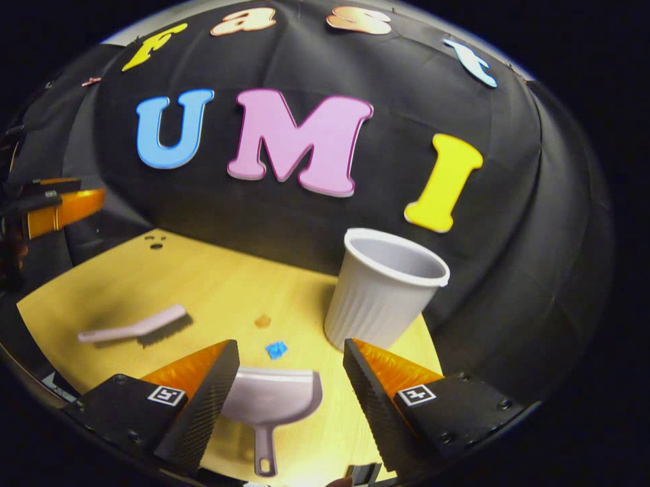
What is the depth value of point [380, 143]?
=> Approximately 46.5 cm.
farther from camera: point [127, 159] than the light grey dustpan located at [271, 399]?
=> Yes.
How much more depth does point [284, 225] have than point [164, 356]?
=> Close to 34.3 cm.
